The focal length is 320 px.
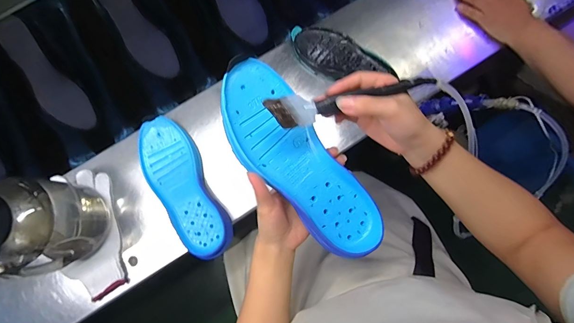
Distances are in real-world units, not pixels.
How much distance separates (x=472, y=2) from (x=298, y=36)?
346mm

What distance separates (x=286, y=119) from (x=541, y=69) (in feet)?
1.72

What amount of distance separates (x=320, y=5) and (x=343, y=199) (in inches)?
19.30

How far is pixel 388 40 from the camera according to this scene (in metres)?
0.60

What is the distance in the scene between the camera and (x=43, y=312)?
525mm

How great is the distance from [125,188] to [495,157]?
103.6 centimetres

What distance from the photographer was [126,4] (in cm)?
60.2

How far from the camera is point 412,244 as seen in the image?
1.537 ft

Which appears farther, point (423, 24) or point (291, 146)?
point (423, 24)

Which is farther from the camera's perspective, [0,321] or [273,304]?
[0,321]

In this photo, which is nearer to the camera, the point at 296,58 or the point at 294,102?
the point at 294,102

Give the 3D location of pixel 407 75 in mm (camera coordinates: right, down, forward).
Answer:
(228, -163, 592)

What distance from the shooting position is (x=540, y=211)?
338 millimetres

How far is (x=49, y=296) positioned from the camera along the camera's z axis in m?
0.53

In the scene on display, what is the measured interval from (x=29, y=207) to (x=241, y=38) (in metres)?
0.45

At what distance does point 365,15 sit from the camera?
61.6 centimetres

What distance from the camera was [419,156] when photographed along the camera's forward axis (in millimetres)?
343

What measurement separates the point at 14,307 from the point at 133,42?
1.621ft

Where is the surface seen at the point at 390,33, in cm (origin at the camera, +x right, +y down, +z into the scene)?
(20.0, -24.6, 60.2)

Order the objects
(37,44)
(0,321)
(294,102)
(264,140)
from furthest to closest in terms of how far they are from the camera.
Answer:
(37,44), (0,321), (264,140), (294,102)

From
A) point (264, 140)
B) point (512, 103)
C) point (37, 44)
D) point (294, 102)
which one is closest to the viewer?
point (294, 102)

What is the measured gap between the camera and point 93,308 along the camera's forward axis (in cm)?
51.8

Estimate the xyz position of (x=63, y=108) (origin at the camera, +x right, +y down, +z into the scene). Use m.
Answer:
(-0.420, -0.100, 0.605)
